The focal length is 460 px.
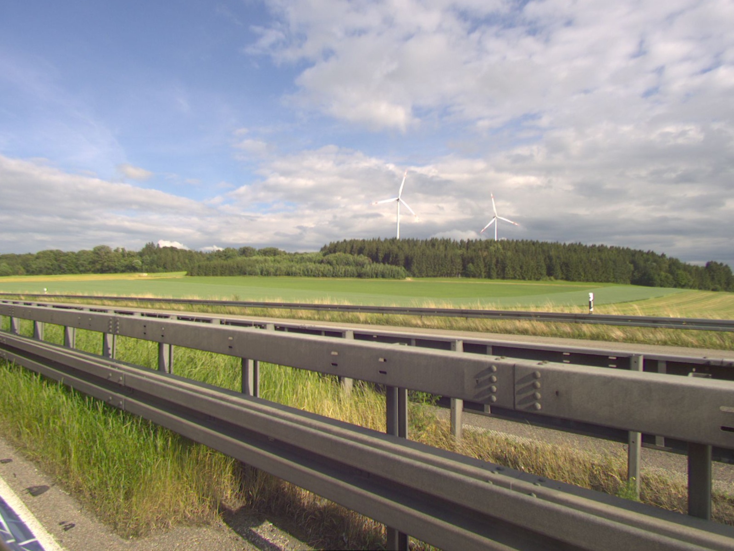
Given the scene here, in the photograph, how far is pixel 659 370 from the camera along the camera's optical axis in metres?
8.83

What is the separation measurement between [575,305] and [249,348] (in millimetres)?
10749

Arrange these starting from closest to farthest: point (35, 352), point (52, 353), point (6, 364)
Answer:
point (52, 353) < point (35, 352) < point (6, 364)

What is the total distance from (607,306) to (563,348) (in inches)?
181

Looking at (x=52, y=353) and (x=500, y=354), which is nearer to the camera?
(x=52, y=353)

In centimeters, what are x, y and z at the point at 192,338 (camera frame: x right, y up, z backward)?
(-554, -192, -1440)

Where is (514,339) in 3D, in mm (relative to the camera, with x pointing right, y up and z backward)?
(4425, -1842, -13900)

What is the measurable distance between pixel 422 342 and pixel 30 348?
942cm

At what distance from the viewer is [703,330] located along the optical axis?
13.1m

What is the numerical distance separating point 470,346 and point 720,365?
514 cm

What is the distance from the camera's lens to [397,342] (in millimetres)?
13183

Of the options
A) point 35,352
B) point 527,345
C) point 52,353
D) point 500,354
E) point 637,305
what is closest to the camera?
point 52,353

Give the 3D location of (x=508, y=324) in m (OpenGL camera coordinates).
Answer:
(4.88, -1.64, -15.92)

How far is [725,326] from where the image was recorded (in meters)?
12.5

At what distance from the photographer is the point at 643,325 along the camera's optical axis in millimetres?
13590

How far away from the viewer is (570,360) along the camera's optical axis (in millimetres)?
9806

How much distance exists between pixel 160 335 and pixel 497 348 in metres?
10.8

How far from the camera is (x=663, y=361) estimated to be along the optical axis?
967 centimetres

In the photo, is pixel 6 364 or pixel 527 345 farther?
pixel 527 345

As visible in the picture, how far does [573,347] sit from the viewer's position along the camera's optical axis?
11873 millimetres

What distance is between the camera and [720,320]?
1249 cm

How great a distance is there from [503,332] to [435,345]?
4.59 meters

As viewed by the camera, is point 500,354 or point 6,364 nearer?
point 6,364
